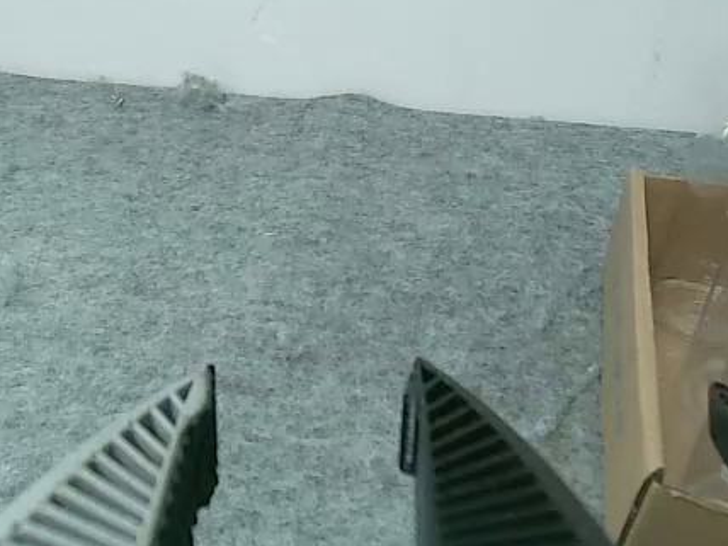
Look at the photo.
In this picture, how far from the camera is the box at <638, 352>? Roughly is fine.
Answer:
24 centimeters
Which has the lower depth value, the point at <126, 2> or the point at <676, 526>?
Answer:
the point at <676, 526>
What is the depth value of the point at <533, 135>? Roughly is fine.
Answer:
45 centimeters
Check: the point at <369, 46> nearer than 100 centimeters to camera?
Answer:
yes
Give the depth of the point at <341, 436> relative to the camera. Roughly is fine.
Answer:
27 centimeters
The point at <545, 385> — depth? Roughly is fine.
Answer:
30 centimeters
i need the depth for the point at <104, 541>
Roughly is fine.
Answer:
8 centimeters
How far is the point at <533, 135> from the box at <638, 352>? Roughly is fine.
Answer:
23 centimeters
